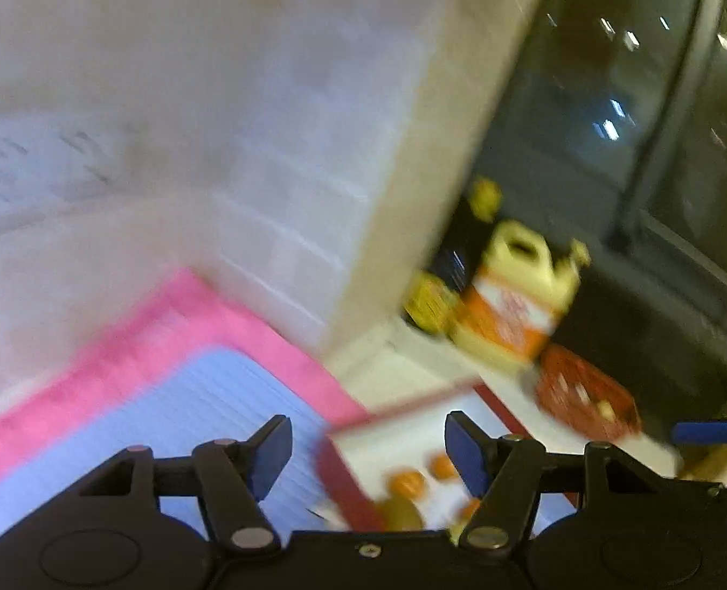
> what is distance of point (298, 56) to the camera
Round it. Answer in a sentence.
The camera is separated from point (298, 56) by 37 cm.
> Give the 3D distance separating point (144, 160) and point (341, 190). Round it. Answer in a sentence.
The 3D distance between point (144, 160) and point (341, 190) comes to 21 cm.
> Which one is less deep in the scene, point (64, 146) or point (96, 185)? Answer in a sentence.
Of point (64, 146) and point (96, 185), the lower depth value goes to point (64, 146).
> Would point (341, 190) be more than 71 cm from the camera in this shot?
nope
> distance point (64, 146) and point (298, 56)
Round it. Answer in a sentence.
The straight-line distance between point (64, 146) and point (298, 56) is 25 cm.
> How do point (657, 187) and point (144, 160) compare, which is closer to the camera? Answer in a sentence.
Looking at point (657, 187) and point (144, 160), the camera sits closer to point (144, 160).
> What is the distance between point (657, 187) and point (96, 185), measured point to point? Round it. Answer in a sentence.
A string stretched from point (657, 187) to point (96, 185) would measure 73 cm.
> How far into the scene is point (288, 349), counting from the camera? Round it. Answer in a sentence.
The camera is separated from point (288, 349) by 46 cm.
